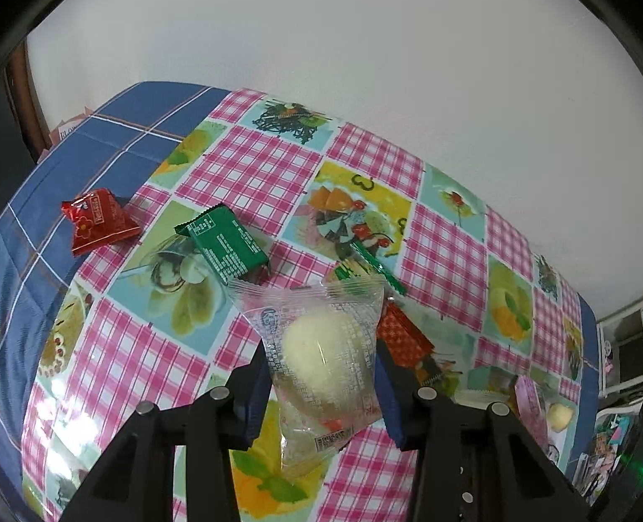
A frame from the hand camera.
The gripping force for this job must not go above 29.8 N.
please estimate depth for the spot at <102, 260>
Roughly 18.2 cm.

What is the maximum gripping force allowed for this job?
29.8 N

For this image, determine the depth of the spot at <145, 362>.
Roughly 15.8 cm.

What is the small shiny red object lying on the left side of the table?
A red snack packet

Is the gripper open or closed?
The gripper is partly open, with a gap between its two black fingers.

Give the depth of the checked tablecloth at <247, 169> relative to the camera.
Roughly 26.2 cm.

As seen in the photo, which lies farther from the camera: the dark green packet at <226, 248> or the spot at <319, 108>?
The spot at <319, 108>.

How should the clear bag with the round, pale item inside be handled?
Hold it gently so the round item inside isn't squashed and the plastic doesn't tear.

